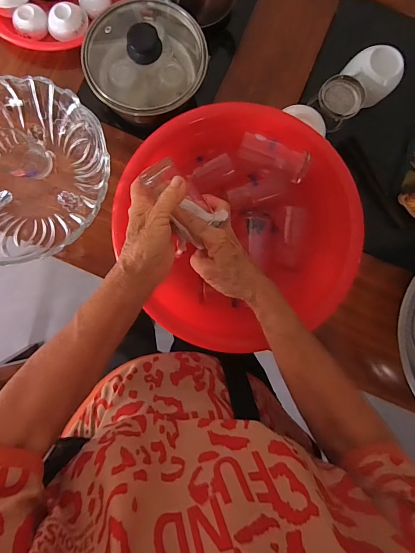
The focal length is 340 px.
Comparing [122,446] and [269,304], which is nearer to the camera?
[122,446]

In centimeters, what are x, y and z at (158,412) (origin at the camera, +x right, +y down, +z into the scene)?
(-5.3, 13.3, 36.9)

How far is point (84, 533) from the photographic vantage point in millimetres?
263

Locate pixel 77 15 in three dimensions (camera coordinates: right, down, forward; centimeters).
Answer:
(-19.4, -39.2, 43.5)

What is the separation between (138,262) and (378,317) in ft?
1.274

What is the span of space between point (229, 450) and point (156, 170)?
27.8cm

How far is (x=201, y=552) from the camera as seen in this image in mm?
237

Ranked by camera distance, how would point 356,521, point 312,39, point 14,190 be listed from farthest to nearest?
1. point 312,39
2. point 14,190
3. point 356,521

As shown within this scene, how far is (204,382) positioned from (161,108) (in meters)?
0.365

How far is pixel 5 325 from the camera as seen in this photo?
119.7cm

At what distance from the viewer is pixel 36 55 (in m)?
0.460

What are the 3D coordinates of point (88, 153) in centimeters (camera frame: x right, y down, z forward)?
(-16.3, -17.0, 42.8)

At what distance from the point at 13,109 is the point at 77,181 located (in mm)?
128

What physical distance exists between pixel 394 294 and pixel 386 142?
0.768ft

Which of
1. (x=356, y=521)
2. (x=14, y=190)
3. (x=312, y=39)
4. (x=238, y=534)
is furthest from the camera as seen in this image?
(x=312, y=39)

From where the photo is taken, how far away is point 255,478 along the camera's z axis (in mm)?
288

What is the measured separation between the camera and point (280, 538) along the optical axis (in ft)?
0.805

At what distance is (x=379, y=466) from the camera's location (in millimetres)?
320

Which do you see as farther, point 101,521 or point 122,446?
point 122,446

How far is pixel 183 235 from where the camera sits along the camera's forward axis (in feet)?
1.274

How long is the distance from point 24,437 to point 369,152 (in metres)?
0.570

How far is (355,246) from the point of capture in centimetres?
43.4

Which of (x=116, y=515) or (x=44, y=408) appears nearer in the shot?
(x=116, y=515)
